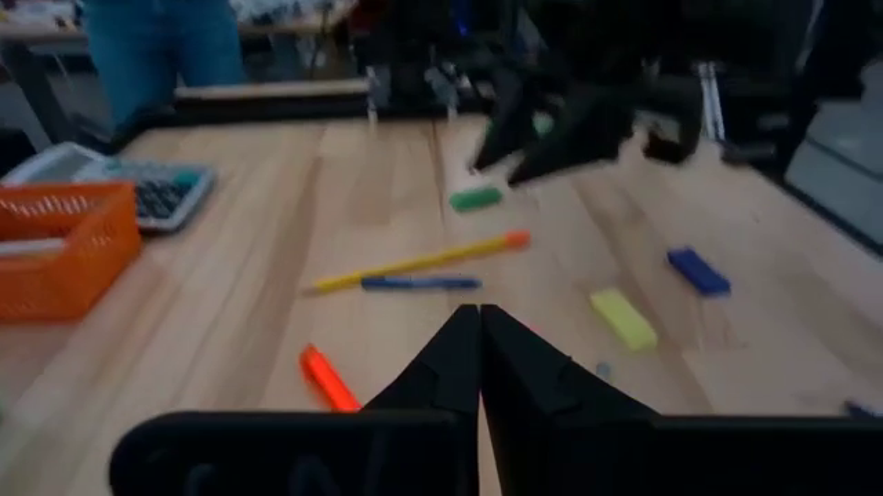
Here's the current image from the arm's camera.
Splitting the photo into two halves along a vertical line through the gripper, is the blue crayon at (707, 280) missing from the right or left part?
Left
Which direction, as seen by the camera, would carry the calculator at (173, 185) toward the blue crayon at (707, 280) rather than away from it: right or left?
Right
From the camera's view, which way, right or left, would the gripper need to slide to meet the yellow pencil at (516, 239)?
Right
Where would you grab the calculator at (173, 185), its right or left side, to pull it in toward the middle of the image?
Right
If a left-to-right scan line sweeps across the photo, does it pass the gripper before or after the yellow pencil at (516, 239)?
Before
